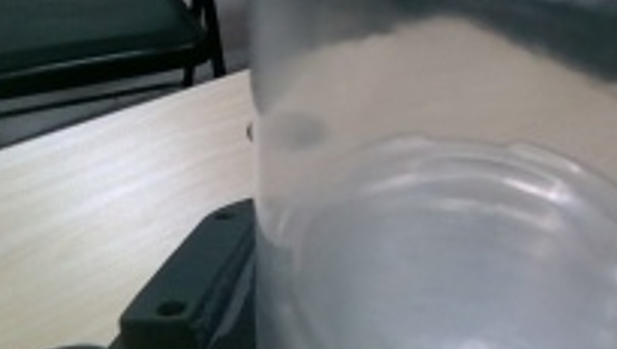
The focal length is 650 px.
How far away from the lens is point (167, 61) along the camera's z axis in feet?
3.52

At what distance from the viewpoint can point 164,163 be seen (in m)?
0.40

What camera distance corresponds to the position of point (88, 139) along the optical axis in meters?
0.42

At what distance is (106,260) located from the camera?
336 millimetres

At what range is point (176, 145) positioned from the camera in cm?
41.6

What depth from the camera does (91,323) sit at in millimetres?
303

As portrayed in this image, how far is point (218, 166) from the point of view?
1.308 ft

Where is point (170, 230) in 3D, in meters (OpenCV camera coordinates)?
(-0.070, 0.029, 0.353)

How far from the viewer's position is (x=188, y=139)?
0.42 meters

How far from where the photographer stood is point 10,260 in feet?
1.10
